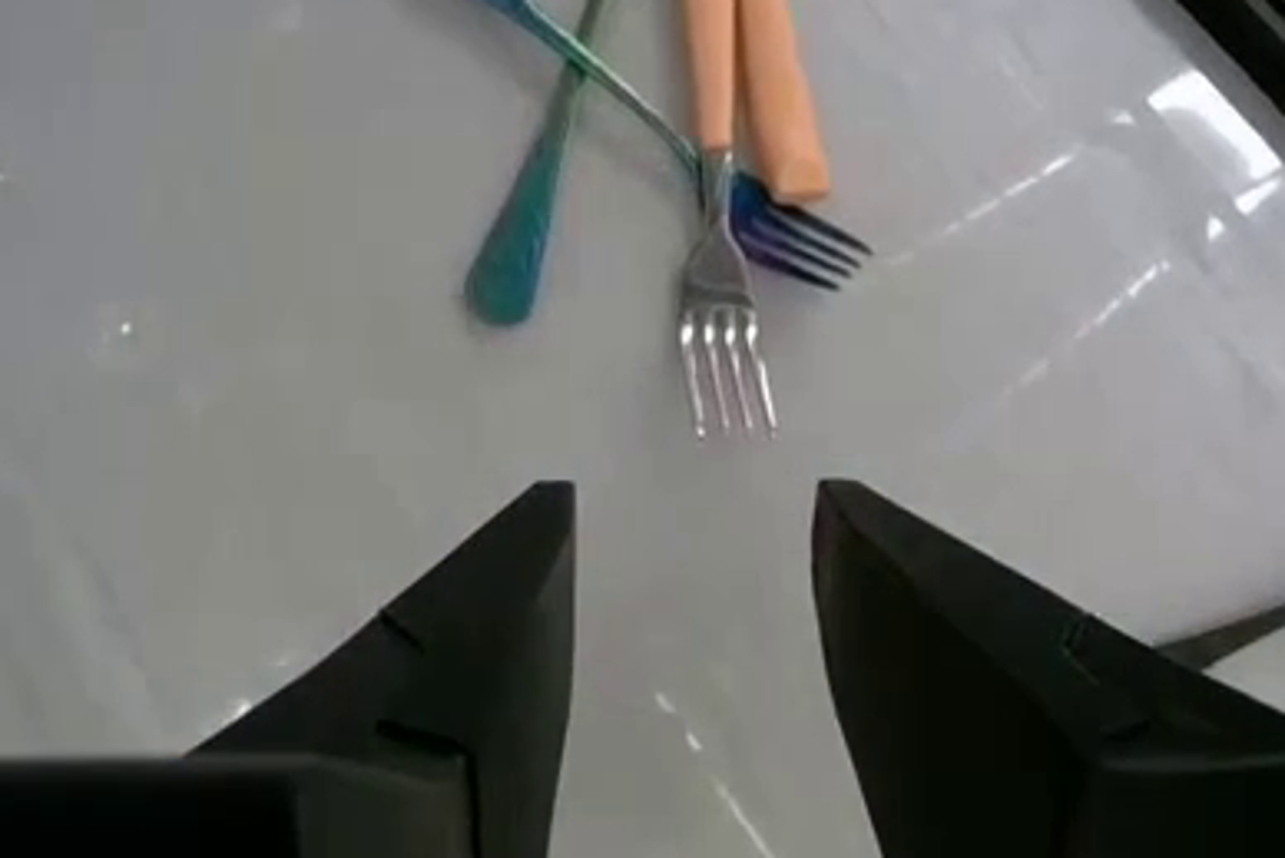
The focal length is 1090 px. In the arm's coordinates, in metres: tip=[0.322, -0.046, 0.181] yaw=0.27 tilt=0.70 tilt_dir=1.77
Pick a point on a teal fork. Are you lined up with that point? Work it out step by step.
Teal fork: at (518, 253)
Where the gripper would land if lowered straight down: (616, 662)
Offset right in the image: about -0.030 m
Offset up in the image: about 0.113 m
Image right, in the arm's axes = (cos(yaw), sin(yaw)) = (cos(0.27), sin(0.27)) = (0.964, 0.267)
Image up, in the arm's axes = (-sin(yaw), cos(yaw)) = (-0.267, 0.964)
Move = offset right * image right + offset up * image up = -0.030 * (0.964, 0.267) + 0.113 * (-0.267, 0.964) = (-0.059, 0.101) m
New position = tip + move = (0.322, -0.046) + (-0.059, 0.101) = (0.263, 0.055) m
Length of the move = sqrt((-0.059)^2 + 0.101^2) = 0.117 m
Lined up (within 0.02 m)? 0.117 >= 0.02, so no
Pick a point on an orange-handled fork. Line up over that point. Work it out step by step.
Orange-handled fork: at (770, 57)
Where the gripper would land if lowered straight down: (616, 662)
Offset right in the image: about 0.045 m
Offset up in the image: about 0.180 m
Image right, in the arm's axes = (cos(yaw), sin(yaw)) = (cos(0.27), sin(0.27)) = (0.964, 0.267)
Image up, in the arm's axes = (-sin(yaw), cos(yaw)) = (-0.267, 0.964)
Move = offset right * image right + offset up * image up = 0.045 * (0.964, 0.267) + 0.180 * (-0.267, 0.964) = (-0.005, 0.186) m
New position = tip + move = (0.322, -0.046) + (-0.005, 0.186) = (0.317, 0.140) m
Length of the move = sqrt((-0.005)^2 + 0.186^2) = 0.186 m
Already lined up (within 0.02 m)? 0.186 >= 0.02, so no
